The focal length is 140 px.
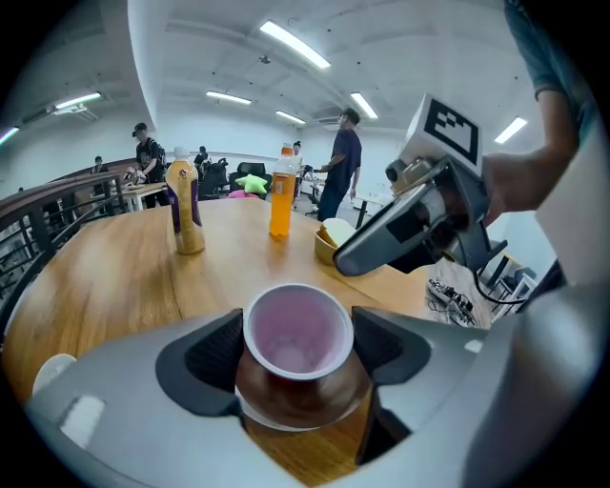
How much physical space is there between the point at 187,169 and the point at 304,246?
323mm

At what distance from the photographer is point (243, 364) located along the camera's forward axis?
0.11 m

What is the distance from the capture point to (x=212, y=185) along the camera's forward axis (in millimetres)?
1684

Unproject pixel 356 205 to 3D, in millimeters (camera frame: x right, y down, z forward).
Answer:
(2024, -1341, 5118)

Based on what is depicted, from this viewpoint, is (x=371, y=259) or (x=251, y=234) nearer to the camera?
(x=371, y=259)

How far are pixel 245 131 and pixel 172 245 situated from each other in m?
6.03

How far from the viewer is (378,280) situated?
0.29 m

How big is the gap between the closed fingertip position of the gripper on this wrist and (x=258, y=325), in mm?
44

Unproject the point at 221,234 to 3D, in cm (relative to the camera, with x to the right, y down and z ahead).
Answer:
(-23.2, -1.7, 37.7)

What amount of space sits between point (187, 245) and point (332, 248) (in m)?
0.31

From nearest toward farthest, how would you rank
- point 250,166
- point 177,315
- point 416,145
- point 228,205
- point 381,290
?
point 416,145
point 177,315
point 381,290
point 228,205
point 250,166

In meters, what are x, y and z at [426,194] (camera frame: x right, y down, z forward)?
(0.094, -0.035, 0.087)

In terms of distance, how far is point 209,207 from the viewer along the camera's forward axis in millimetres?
618

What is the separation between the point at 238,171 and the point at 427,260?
196.8 cm

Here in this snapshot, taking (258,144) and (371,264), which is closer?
(371,264)

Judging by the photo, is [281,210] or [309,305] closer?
[309,305]

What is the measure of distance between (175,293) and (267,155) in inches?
248.88

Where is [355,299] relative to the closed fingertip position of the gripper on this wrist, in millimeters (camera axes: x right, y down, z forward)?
(84, 49, 120)

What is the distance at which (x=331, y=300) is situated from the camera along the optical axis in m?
0.10

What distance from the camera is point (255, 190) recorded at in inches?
58.32

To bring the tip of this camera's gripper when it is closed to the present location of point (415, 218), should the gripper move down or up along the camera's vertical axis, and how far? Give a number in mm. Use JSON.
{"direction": "up", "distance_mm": 70}

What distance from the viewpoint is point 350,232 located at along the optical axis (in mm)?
381

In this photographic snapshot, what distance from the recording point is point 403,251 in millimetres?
98

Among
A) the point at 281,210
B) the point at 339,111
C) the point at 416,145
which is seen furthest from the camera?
the point at 339,111

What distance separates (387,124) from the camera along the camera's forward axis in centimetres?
336.9

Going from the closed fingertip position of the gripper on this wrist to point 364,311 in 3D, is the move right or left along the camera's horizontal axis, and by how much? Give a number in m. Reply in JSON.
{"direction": "right", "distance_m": 0.028}

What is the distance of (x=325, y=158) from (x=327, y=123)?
1365 millimetres
